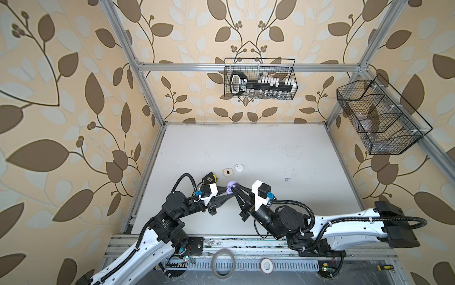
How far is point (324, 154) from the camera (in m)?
1.065
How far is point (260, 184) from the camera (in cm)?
49.7
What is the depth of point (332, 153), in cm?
107.0
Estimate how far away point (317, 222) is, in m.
0.504
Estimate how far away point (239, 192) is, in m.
0.559
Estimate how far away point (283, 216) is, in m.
0.462
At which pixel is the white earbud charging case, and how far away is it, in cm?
(239, 167), 98.4 cm
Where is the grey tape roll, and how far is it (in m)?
(220, 251), 0.705 m
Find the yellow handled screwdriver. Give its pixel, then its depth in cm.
(379, 268), 69.4 cm
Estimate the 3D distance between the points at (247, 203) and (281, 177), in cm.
49.5
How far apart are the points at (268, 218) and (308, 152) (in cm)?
68.1
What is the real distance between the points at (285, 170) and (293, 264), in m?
0.437
